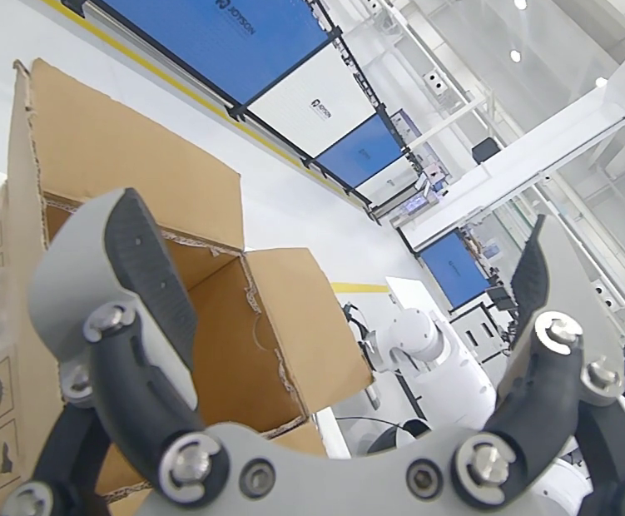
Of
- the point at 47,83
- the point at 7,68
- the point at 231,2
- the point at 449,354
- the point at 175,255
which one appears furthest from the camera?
the point at 231,2

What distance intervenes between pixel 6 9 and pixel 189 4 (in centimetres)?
104.5

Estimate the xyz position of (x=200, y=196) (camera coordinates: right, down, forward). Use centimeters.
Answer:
(-14.1, -7.8, 50.9)

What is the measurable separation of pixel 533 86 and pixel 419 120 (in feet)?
8.818

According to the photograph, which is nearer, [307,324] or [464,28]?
[307,324]

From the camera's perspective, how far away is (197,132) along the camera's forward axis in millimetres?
2616

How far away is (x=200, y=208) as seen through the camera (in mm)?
505

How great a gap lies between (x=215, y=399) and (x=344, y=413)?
184.9cm

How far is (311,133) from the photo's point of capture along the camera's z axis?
13.541 ft

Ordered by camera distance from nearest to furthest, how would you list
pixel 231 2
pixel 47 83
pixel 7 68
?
pixel 47 83, pixel 7 68, pixel 231 2

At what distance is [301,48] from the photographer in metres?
2.987

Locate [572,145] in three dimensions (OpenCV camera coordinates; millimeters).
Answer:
(4826, -2056, 6800)

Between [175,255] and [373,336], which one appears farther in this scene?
[373,336]

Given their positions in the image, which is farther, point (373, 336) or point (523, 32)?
point (523, 32)

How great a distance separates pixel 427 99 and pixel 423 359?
914.1 cm

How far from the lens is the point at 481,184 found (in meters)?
7.418

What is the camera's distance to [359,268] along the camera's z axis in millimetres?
4372

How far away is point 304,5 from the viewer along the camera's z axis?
2.629 metres

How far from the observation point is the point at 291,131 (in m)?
3.952

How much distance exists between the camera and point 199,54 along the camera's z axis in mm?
2666

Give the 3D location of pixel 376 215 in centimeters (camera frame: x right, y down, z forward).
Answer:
(111.2, -73.5, 678.7)

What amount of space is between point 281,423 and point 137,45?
273.8cm

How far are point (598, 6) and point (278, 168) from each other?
24.379ft
